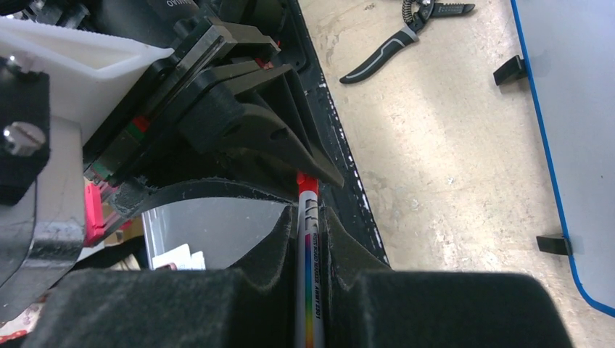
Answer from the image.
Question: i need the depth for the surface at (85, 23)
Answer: approximately 115 mm

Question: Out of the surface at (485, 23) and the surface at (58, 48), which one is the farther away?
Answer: the surface at (485, 23)

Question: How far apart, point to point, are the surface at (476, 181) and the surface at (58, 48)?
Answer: approximately 320 mm

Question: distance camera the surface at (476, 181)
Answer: approximately 304 mm

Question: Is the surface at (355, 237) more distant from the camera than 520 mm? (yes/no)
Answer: no

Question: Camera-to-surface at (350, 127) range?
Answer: approximately 398 mm

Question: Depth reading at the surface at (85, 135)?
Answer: approximately 92 mm

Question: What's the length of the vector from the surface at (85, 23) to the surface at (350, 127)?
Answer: approximately 311 mm

